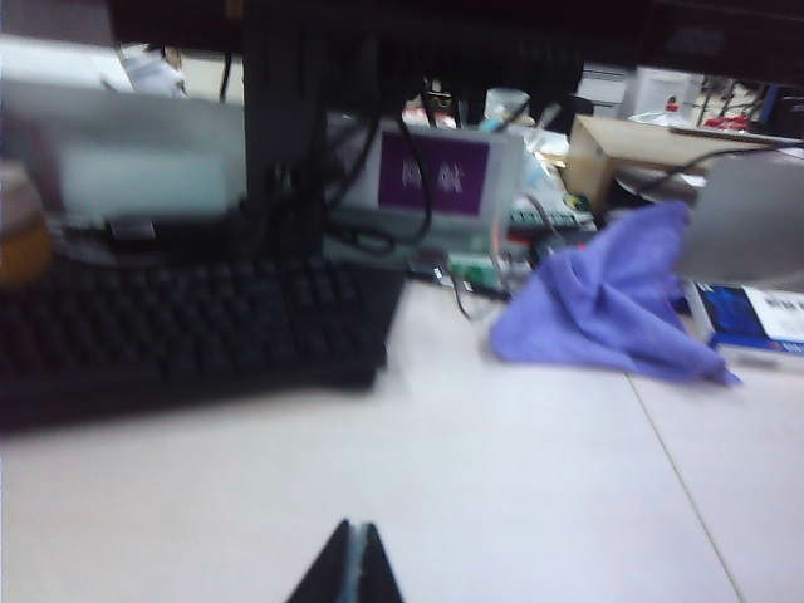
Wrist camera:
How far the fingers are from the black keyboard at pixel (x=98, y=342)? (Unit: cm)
Roughly 38.6 cm.
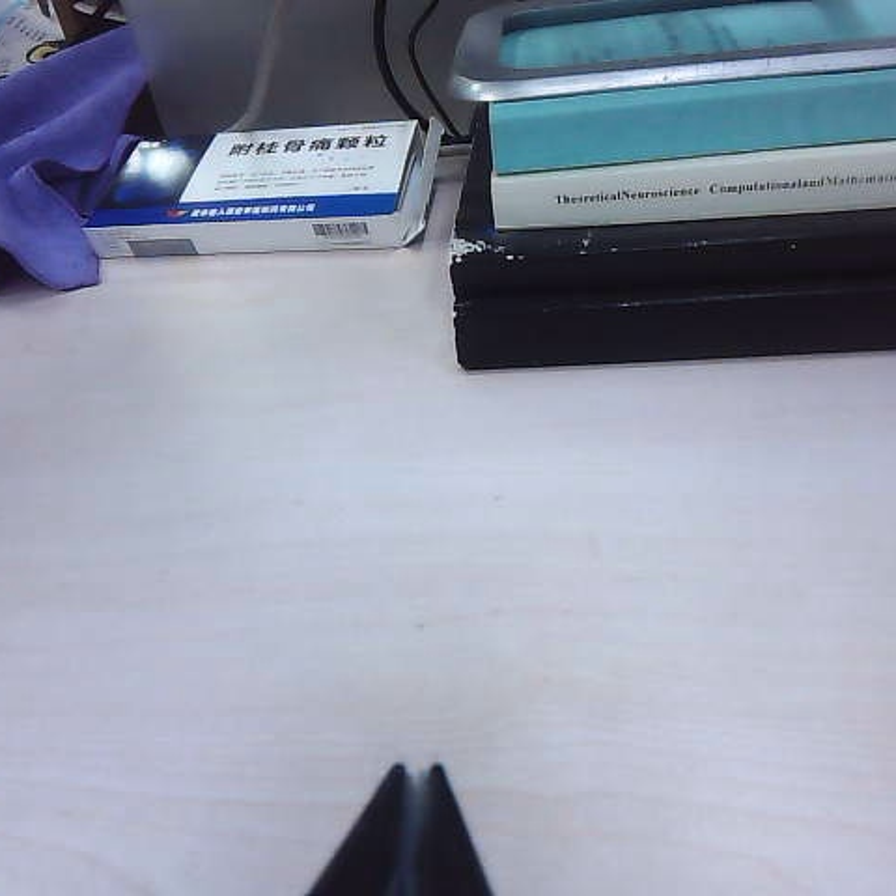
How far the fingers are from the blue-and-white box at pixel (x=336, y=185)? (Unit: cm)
Roughly 43.7 cm.
